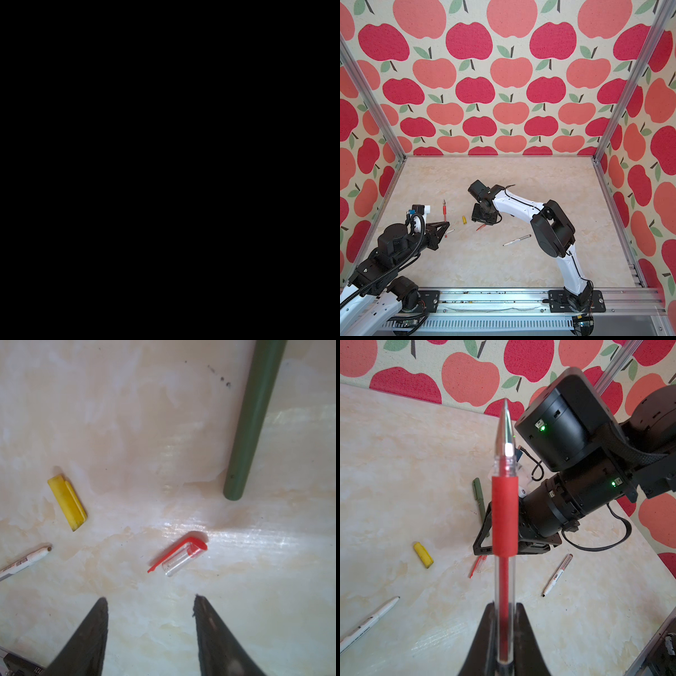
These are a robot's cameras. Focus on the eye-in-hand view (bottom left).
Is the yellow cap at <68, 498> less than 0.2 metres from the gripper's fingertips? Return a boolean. True
